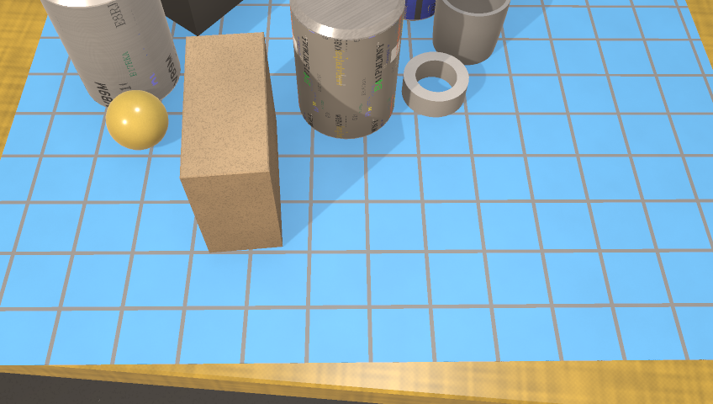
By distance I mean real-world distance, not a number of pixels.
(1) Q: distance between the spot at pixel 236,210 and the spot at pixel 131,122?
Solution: 11.4 centimetres.
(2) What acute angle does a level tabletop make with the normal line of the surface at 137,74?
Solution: 0°.
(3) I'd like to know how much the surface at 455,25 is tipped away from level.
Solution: 89°.
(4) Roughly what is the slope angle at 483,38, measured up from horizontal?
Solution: 88°.
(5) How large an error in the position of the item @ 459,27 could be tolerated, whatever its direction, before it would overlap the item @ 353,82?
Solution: 5.3 centimetres.
